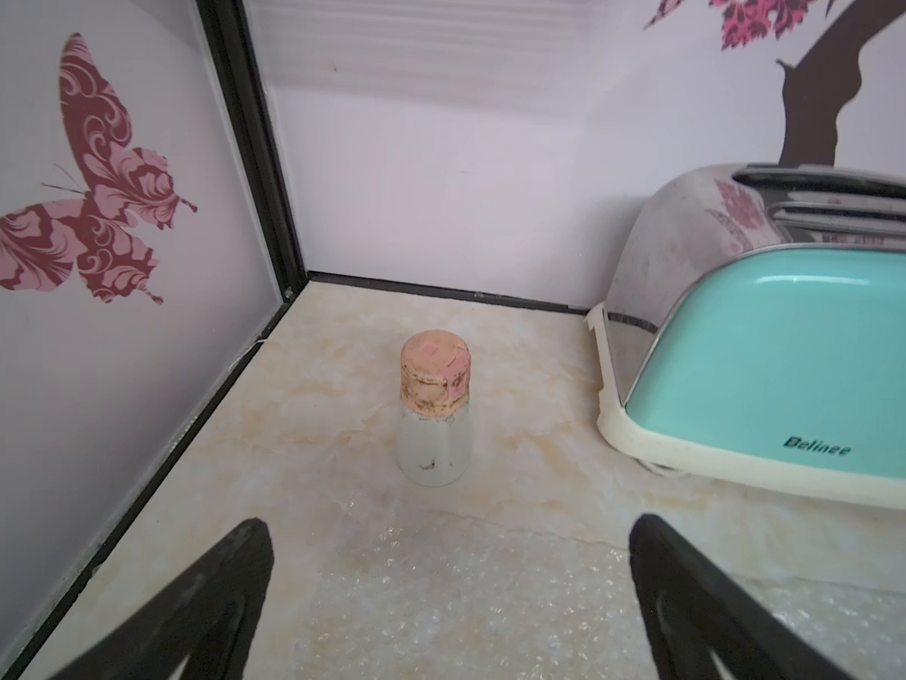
Q: Along the approach direction, how far must the gripper still advance to reach the bubble wrap located at (447, 596)? Reply in plain English.
A: Looks like 8.8 cm.
Q: For alignment with the bubble wrap located at (447, 596), what lateral step should the arm take? Reply in plain English.
A: Close to 0.3 cm to the right.
